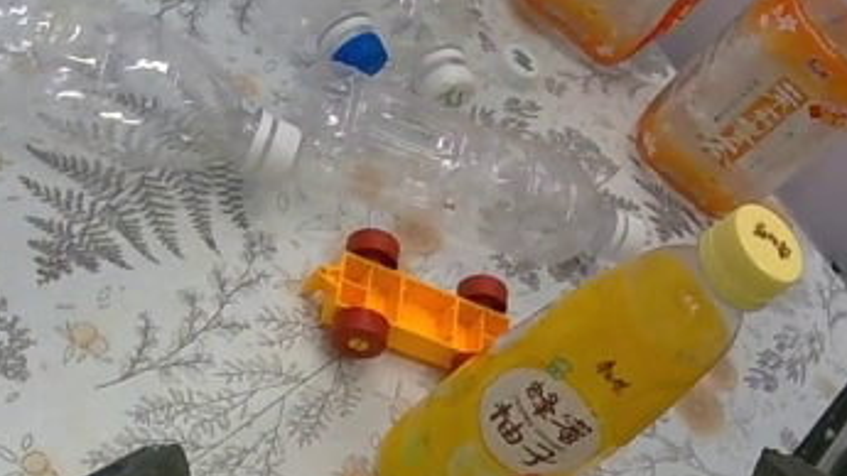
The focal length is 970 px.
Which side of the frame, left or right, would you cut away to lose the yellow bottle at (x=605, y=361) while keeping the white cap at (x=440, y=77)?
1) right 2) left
1
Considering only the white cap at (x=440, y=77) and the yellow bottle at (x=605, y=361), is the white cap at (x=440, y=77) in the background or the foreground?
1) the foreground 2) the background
2
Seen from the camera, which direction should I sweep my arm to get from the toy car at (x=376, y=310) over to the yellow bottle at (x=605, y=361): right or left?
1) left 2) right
2
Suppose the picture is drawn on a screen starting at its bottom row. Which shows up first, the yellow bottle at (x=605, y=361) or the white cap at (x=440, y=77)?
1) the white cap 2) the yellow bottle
2
